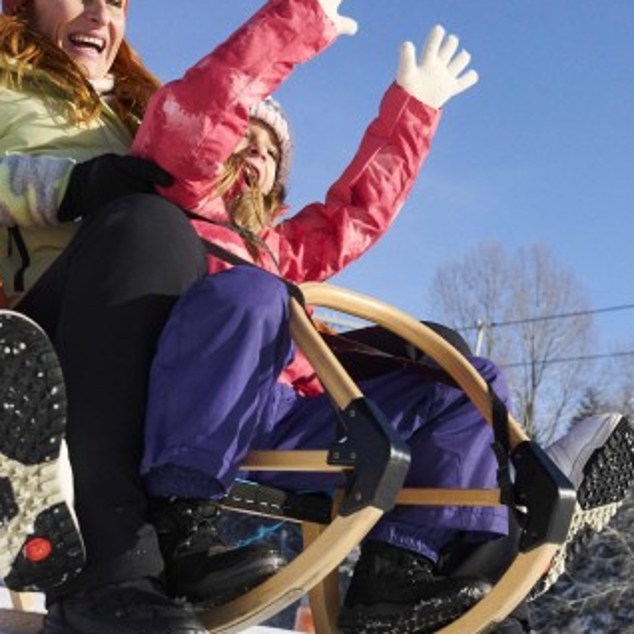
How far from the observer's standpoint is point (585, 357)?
16.0 metres

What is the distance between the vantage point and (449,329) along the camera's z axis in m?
1.89

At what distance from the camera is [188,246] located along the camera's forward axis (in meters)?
1.55

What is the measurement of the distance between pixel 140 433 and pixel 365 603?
406 mm

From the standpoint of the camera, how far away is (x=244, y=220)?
2.09 metres

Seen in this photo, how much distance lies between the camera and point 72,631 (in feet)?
4.50

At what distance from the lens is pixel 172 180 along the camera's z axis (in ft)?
5.27

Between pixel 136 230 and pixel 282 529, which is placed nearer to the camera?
pixel 136 230

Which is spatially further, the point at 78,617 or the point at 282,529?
the point at 282,529

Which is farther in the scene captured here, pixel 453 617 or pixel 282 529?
pixel 282 529

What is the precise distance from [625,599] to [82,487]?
2076 cm

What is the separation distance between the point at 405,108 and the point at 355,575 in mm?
892

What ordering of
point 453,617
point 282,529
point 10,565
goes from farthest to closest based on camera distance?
point 282,529, point 453,617, point 10,565

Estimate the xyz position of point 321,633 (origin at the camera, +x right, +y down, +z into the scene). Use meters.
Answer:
(0.01, 0.45, 1.80)

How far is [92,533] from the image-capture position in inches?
55.2

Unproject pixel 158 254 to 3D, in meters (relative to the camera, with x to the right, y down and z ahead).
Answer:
(-0.18, -0.07, 1.52)

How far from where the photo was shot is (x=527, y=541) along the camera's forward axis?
1.50 metres

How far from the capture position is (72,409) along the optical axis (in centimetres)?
146

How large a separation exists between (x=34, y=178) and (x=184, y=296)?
0.93ft

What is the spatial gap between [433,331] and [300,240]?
1.89 ft

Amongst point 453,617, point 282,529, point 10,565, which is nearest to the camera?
point 10,565

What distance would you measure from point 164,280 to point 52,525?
33cm

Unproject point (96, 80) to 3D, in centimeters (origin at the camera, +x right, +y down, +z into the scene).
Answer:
(-34, -36, 209)
